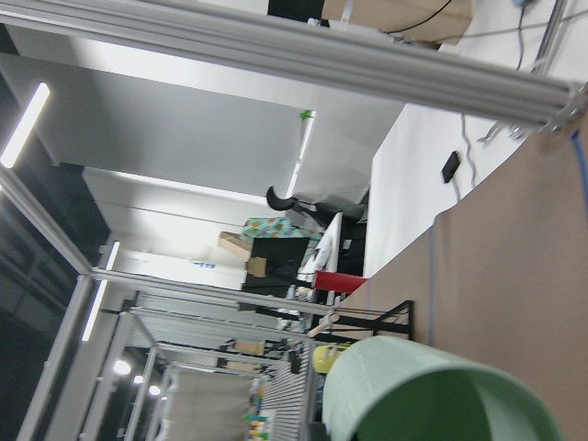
The distance from the camera to the spot at pixel (330,412) is 5.7 inches.
As the crow flies, the spot at pixel (510,47) to the spot at pixel (330,412) is 33.2 inches.
Seen from the camera, the spot at pixel (229,28) lies at a depth of 19.6 inches.
